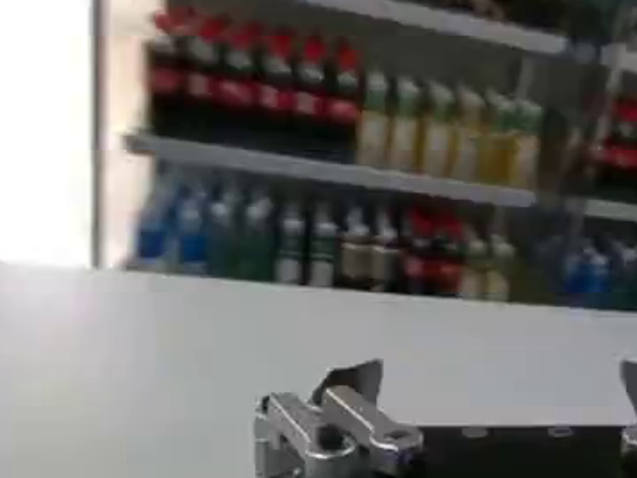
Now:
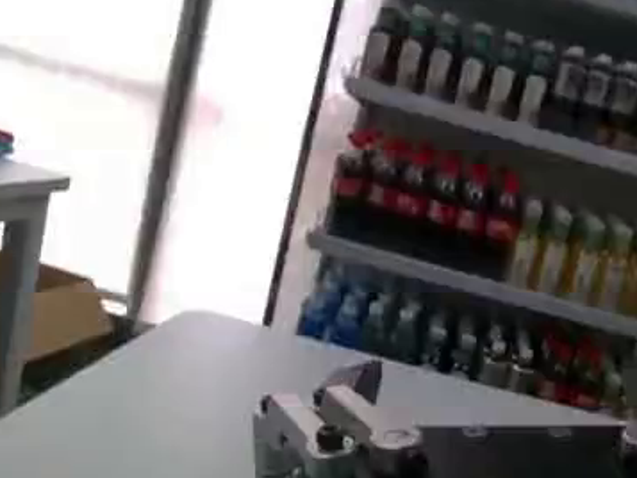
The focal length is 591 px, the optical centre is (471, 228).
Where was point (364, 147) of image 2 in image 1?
[176, 30]
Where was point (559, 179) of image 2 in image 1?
[400, 49]
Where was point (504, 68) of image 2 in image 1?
out of view
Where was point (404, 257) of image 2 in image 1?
[242, 152]
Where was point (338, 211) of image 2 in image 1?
[157, 108]
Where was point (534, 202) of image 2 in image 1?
[377, 77]
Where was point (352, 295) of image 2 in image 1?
[191, 198]
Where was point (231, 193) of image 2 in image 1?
[23, 95]
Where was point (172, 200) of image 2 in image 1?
out of view
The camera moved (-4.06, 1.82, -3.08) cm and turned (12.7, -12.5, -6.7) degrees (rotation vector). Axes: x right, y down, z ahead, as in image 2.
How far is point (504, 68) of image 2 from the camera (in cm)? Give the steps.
Same point in image 1: out of view, so can't triangulate
Depth by eye ≈ 133.1 cm
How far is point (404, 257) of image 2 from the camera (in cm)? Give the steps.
Same point in image 1: (242, 152)
Lens distortion: small
With the camera's turn undone = (242, 152) rotated by (-12.7, 12.5, 6.7) degrees = (384, 267)
Disparity in x = 384 - 404 = -20 px
Pixels from centre = 384 - 471 = -87 px
Depth = (focal length * move right - pixels from centre * move ahead) / disparity = (591 * (-4.06) - (-87) * (-3.08)) / (-20) = (-2399.46 - 267.96) / (-20) = -2667.42 / (-20) = 133.4 cm
